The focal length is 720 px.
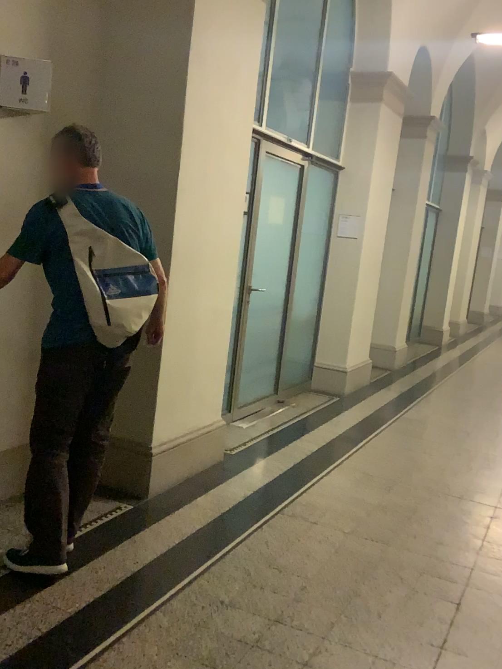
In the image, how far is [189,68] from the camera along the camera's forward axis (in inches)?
148

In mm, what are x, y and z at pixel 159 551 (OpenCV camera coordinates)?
(-407, 967, 3231)

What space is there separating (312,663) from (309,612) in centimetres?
35

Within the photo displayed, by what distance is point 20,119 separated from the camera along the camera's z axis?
328cm

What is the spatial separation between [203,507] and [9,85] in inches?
88.7

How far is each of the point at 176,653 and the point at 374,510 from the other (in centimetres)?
180

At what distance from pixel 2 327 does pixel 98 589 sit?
1332 millimetres

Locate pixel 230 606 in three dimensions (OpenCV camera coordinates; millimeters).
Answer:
(-78, 1065, 2842)

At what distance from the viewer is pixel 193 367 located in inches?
167

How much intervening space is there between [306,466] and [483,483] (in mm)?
1143

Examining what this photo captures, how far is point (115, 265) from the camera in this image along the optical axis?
9.65ft

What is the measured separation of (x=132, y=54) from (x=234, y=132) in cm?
73

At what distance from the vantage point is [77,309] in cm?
293

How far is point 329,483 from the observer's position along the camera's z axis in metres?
4.39

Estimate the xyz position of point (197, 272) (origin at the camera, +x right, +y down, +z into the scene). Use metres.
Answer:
(-0.31, -0.35, 4.10)

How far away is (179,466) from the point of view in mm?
4389

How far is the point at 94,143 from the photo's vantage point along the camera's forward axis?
3.85 metres

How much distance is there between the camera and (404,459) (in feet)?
16.3
